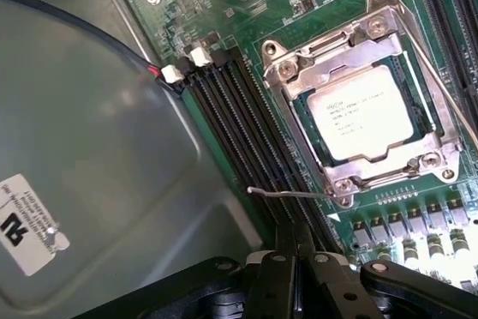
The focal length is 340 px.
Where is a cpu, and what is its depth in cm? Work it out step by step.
Position in the image: (361, 111)
Opposite edges: (320, 136), (403, 98)
Span in the image = sqrt((403 - 320)^2 + (136 - 98)^2) = 91 px
Real span: about 4.4 cm
Depth = focal length * real span / span in the image = 340 * 4.4 / 91 = 16.4 cm
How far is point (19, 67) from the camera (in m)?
0.125
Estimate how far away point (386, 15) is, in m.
0.147
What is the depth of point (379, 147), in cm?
16.9
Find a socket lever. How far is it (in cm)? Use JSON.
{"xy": [284, 193], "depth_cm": 20.2}
